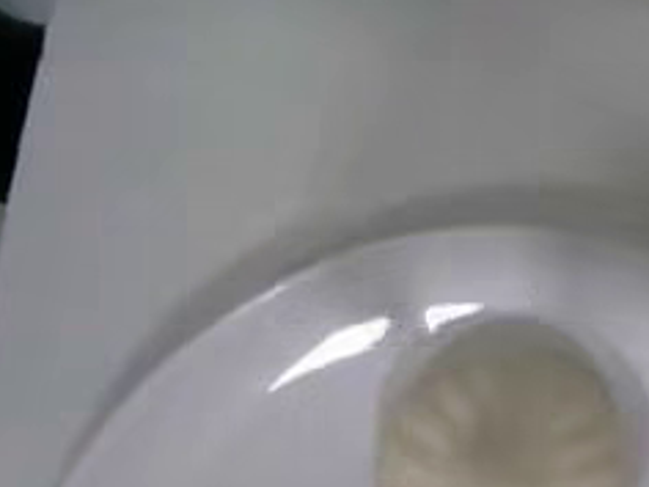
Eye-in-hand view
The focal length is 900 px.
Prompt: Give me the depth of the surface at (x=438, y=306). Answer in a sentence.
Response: Relative to the camera, the surface at (x=438, y=306) sits at a depth of 29 cm.

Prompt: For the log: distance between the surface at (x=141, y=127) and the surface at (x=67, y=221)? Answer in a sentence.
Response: The direct distance between the surface at (x=141, y=127) and the surface at (x=67, y=221) works out to 4 cm.

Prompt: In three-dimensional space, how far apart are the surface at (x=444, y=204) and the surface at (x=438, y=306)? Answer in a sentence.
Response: Between the surface at (x=444, y=204) and the surface at (x=438, y=306), the distance is 4 cm.

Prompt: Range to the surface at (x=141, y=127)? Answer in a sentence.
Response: Looking through the camera, the surface at (x=141, y=127) is about 35 cm away.

